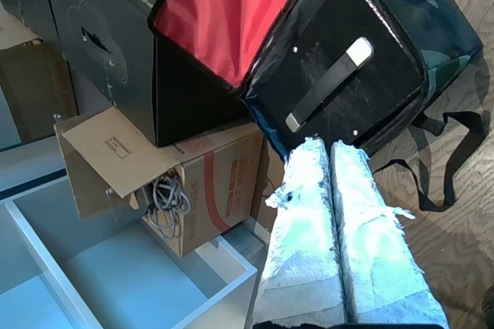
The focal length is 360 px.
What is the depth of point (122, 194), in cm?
63.8
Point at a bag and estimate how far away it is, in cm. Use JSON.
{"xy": [338, 48], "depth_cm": 46.6}
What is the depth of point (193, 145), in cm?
73.9
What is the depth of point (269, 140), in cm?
61.9
